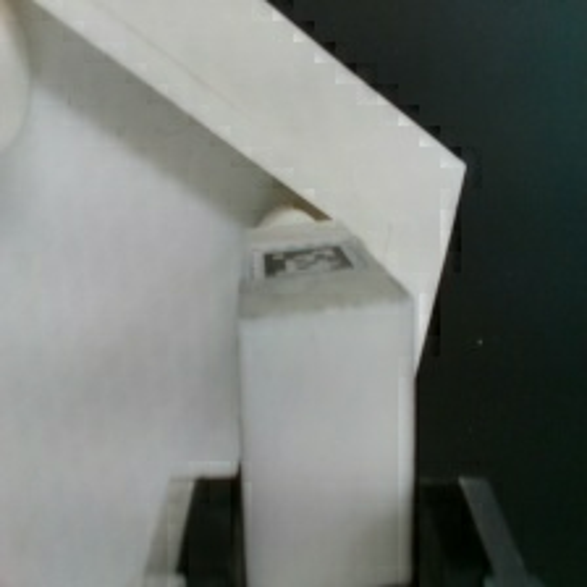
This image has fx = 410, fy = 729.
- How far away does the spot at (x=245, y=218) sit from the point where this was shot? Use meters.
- 0.161 meters
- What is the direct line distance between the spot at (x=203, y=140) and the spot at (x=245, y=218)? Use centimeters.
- 2.3 centimeters
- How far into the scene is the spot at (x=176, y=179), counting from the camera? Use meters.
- 0.157 meters
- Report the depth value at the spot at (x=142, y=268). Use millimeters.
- 158 millimeters
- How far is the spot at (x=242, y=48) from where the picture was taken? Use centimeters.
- 13.0 centimeters
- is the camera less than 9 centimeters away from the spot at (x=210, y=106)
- Nope
